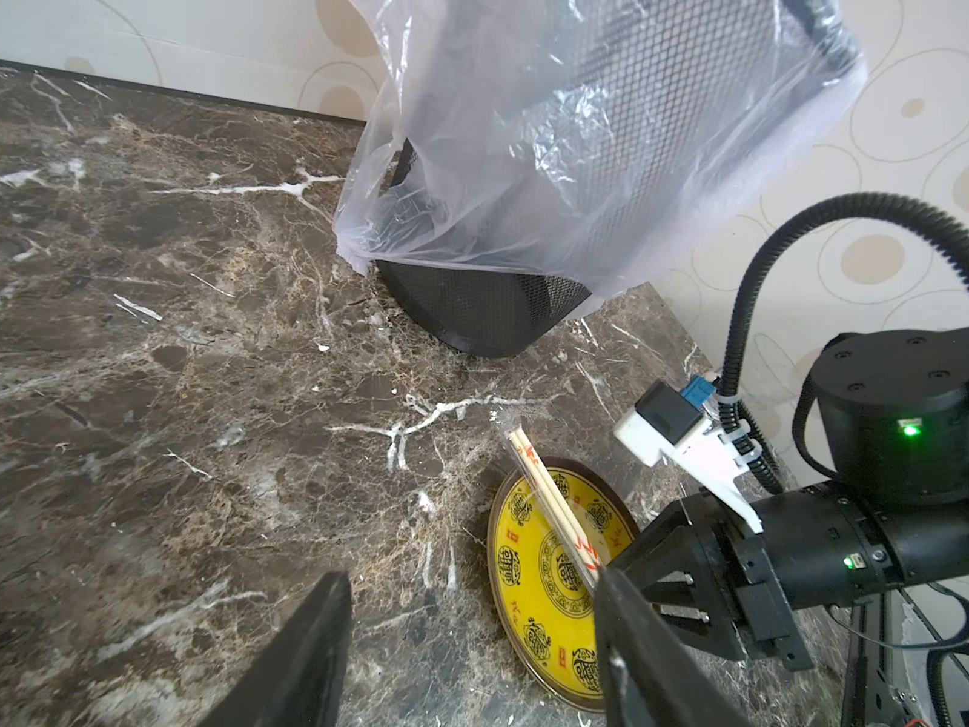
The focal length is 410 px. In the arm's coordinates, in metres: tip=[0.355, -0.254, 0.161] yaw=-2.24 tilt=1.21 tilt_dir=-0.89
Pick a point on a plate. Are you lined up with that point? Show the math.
Plate: pixel (531, 597)
Where the gripper would land, going straight down: (317, 656)
Gap right in the image ≈ 0.129 m
Gap up in the image ≈ 0.036 m
Image right, in the arm's axes = (cos(yaw), sin(yaw)) = (cos(-2.24), sin(-2.24)) = (-0.620, -0.784)
Image up, in the arm's axes = (-sin(yaw), cos(yaw)) = (0.784, -0.620)
Move = gap right * image right + gap up * image up = 0.129 * (-0.620, -0.784) + 0.036 * (0.784, -0.620) = (-0.052, -0.123) m
Target = tip + move = (0.355, -0.254) + (-0.052, -0.123) = (0.303, -0.377) m
Length of the move = sqrt((-0.052)^2 + (-0.123)^2) = 0.134 m
Lined up (within 0.02 m)? 0.134 >= 0.02, so no
